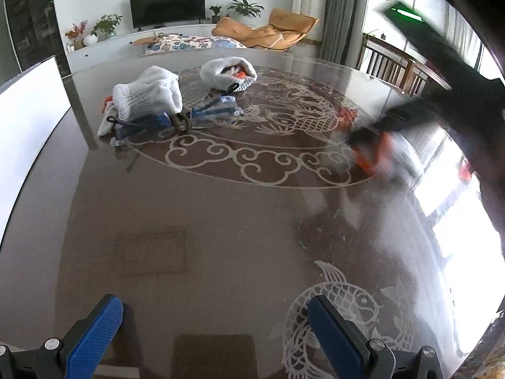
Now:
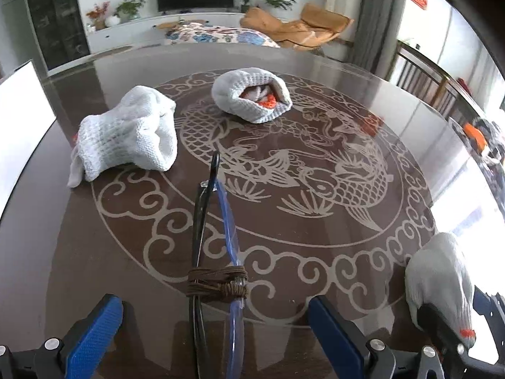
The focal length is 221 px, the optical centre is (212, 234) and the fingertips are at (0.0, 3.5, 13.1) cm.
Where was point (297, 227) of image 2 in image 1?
[270, 139]
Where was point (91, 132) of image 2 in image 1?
[123, 91]
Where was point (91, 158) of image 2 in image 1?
[124, 106]
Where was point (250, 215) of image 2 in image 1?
[236, 134]
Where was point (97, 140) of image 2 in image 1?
[128, 96]
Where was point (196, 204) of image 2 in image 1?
[198, 131]
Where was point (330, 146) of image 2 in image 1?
[289, 102]
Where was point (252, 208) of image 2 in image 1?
[237, 131]
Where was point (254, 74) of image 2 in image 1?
[229, 59]
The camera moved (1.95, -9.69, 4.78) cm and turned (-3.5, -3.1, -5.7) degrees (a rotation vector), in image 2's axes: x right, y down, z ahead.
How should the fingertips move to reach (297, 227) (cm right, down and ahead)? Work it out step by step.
Match in image 1: (270, 139)
Lens distortion: too large to triangulate
Depth ≈ 14.6 cm
Right of the camera ≈ 5.9 cm
Down from the camera ≈ -0.5 cm
Offset = (right, down, depth) - fingertips = (5.9, -0.5, 14.6) - (0.0, 3.5, 13.1) = (5.9, -4.0, 1.5) cm
Would the fingertips close on that exact spot? no
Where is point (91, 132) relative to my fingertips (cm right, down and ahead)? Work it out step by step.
Match in image 1: (123, 91)
Lens distortion: too large to triangulate
Depth ≈ 14.3 cm
Right of the camera ≈ -9.7 cm
Down from the camera ≈ -8.1 cm
Offset = (right, down, depth) - fingertips = (-9.7, -8.1, 14.3) - (0.0, 3.5, 13.1) = (-9.7, -11.6, 1.2) cm
Would the fingertips close on that exact spot? no
